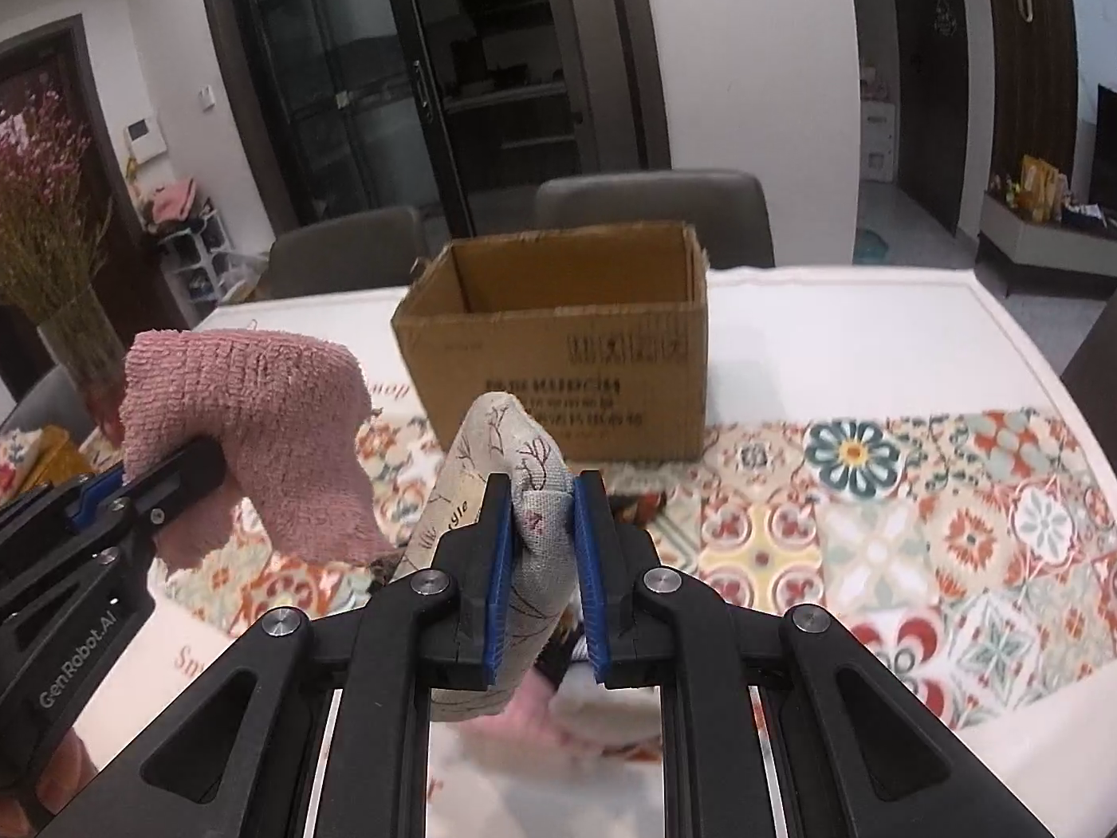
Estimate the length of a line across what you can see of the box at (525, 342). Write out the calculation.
Actual size ≈ 22.1 cm
Edges: (399, 345), (707, 340)
Size in pixels = √((707 − 399)² + (345 − 340)²) = 308 px
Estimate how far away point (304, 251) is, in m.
0.838
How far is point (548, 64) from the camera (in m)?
3.092
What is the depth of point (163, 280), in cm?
169.3
